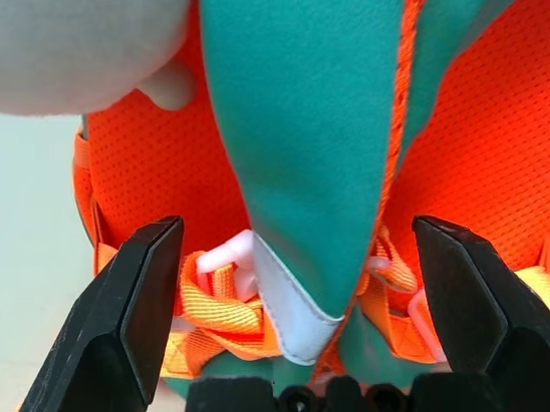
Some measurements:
Prompt: What is the distance between the surface at [122, 287] and the backpack seen at [303, 117], measured point to point?
Response: about 5.3 cm

Prompt: What's the distance to the backpack seen at [303, 117] from the camera position?
Response: about 8.1 cm

Prompt: How far from the camera would you say the surface at [96, 289] is?
Response: about 8.4 cm

Prompt: Find the real distance, not the image one, between the surface at [330, 6] and the surface at [318, 101].
Response: about 1.7 cm

Prompt: Could you estimate how far the surface at [122, 287] is from the camera?
Response: about 8.4 cm

